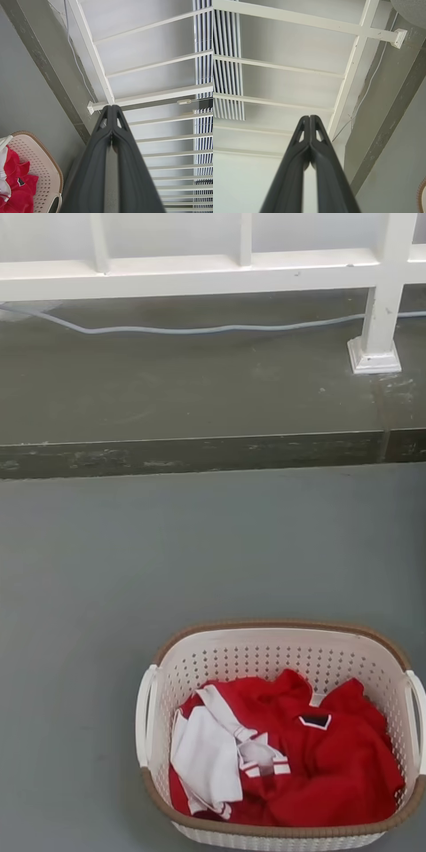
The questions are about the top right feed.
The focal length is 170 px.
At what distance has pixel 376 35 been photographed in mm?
684

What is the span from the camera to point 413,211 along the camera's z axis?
0.619m

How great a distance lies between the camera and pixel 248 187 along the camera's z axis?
96.5 centimetres

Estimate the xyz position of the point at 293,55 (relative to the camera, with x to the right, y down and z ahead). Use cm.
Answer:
(-15.1, -29.2, 94.3)

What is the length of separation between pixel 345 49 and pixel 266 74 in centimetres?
48.2

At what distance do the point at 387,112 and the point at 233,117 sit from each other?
854mm

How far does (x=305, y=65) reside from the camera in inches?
38.59

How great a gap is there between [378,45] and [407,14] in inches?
23.29

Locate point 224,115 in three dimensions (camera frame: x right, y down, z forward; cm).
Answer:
(-58.8, 5.4, 96.6)

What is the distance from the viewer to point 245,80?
38.83 inches

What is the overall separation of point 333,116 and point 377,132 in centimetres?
22.8

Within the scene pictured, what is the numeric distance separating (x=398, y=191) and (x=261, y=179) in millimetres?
754

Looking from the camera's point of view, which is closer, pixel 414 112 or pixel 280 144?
pixel 414 112

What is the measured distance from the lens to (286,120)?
44.90 inches

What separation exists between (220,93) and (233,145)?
15.57 inches

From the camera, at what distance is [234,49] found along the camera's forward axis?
29.02 inches

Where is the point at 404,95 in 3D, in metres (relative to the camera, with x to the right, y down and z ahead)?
(0.339, -0.043, 0.688)

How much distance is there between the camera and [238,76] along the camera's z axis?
81.3 centimetres

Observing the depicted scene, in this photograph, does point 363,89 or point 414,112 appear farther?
point 363,89

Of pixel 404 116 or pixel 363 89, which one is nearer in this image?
pixel 404 116

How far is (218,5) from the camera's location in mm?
572
